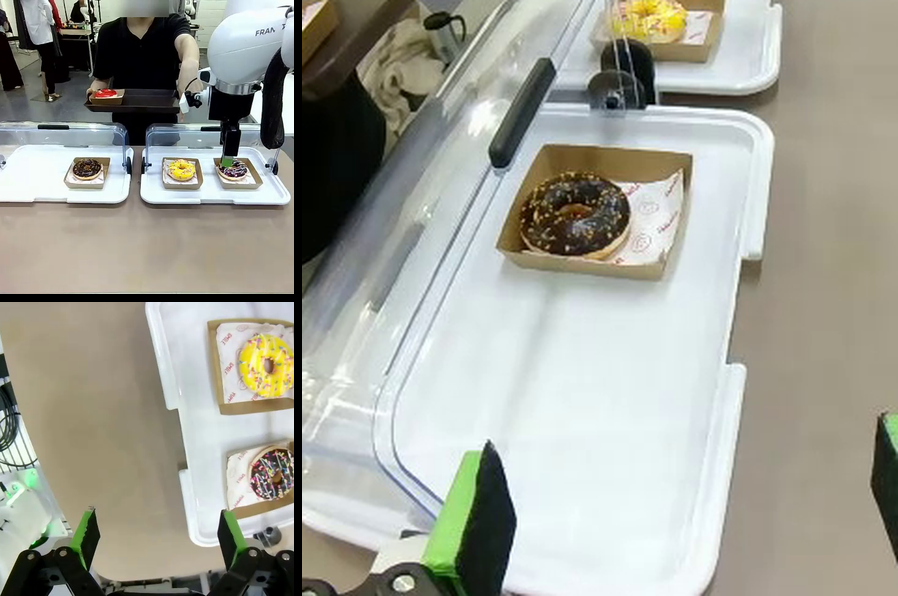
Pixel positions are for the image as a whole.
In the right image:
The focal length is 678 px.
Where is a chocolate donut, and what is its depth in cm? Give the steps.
Location: (575, 213)
Opposite edges: (519, 214), (630, 214)
Span in pixels = 630 - 519 = 111 px
True span ~ 9.3 cm
Distance from the camera = focal length * true span / span in pixels = 678 * 9.3 / 111 = 56.8 cm
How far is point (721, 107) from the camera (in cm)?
68.3
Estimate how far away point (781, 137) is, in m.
0.646
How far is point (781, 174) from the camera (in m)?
0.610
